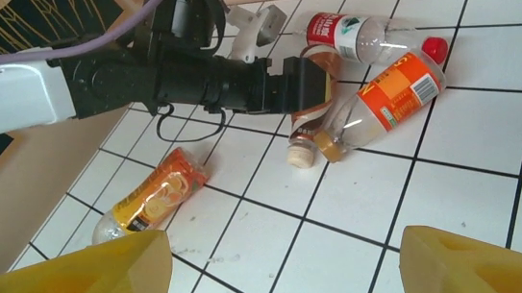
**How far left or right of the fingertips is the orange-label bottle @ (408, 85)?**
For the orange-label bottle @ (408, 85): 0.138 meters to the right.

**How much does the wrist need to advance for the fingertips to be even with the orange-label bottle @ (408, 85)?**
0.308 meters along the approach axis.

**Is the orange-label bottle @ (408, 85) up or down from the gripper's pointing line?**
For pointing at the orange-label bottle @ (408, 85), the required vertical shift in the tool frame is down.

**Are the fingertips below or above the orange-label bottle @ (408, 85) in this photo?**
The fingertips appear below the orange-label bottle @ (408, 85) in the photo.

